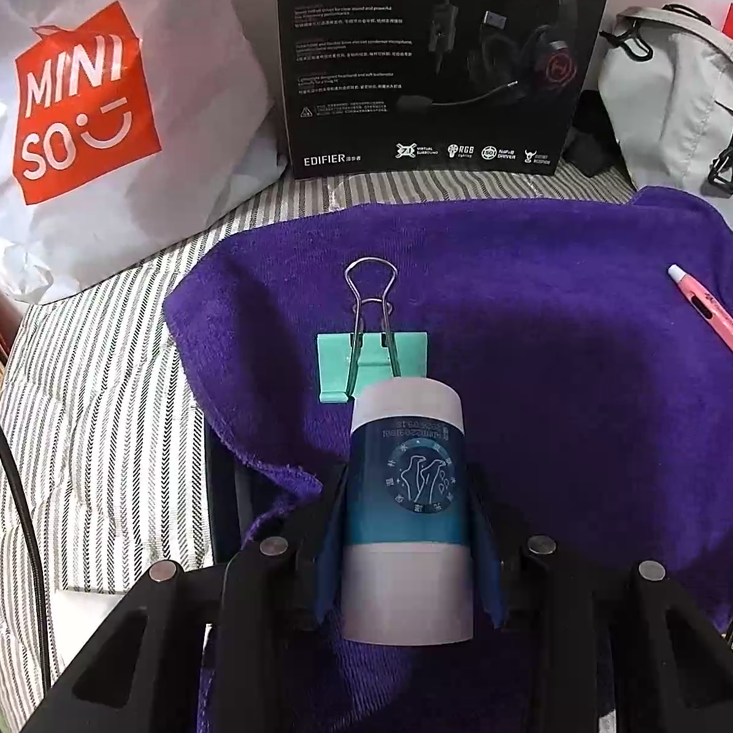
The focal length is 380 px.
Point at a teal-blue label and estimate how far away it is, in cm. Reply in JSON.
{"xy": [406, 484], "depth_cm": 9.2}
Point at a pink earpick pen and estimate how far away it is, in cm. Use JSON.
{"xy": [706, 305], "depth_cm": 18.1}
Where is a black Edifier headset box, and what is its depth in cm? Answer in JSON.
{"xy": [416, 58], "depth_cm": 16.9}
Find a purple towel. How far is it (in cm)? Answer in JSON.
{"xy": [607, 407], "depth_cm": 15.0}
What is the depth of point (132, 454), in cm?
13.3
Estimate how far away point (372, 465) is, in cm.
9.8
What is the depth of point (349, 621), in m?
0.082
